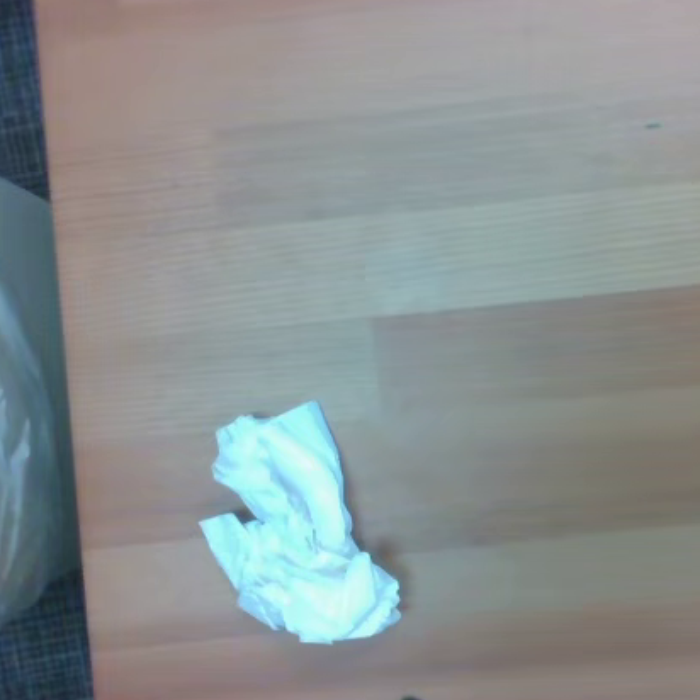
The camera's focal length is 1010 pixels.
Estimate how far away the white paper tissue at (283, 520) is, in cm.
45.7
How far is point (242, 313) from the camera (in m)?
0.47
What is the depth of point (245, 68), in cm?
47.4
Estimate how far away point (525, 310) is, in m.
0.47
